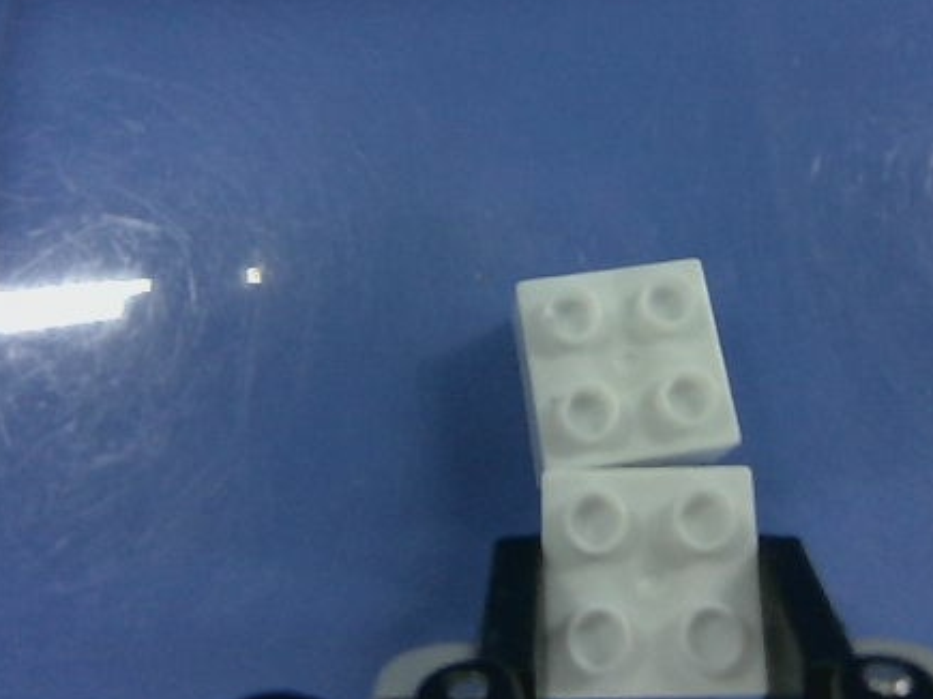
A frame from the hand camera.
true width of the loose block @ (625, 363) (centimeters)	3
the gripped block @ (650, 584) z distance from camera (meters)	0.14
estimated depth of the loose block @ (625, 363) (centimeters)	16
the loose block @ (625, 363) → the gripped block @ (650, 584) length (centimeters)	3
